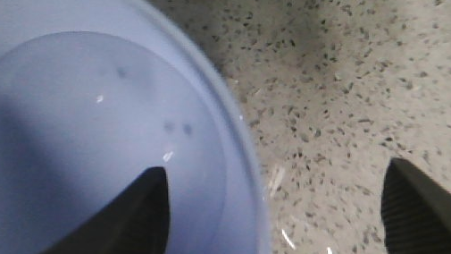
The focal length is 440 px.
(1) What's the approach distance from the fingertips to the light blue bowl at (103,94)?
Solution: 5.6 centimeters
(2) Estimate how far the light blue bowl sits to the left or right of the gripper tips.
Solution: Left 6.6 centimeters
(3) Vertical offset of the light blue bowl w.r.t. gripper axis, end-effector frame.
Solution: Up 0.6 centimeters
